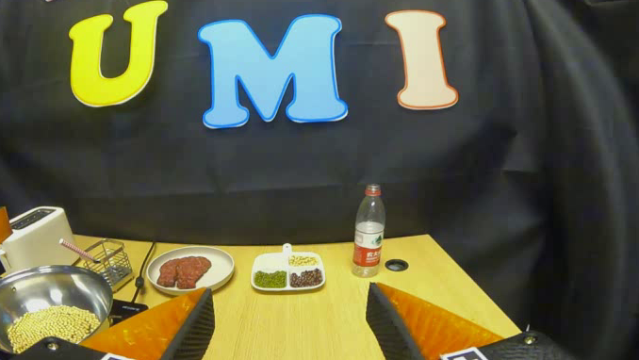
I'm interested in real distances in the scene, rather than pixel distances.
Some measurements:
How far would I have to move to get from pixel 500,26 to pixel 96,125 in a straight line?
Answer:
Around 46 in.
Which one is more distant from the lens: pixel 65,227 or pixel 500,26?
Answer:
Pixel 500,26.
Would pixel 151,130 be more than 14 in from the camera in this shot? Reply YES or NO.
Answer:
YES.
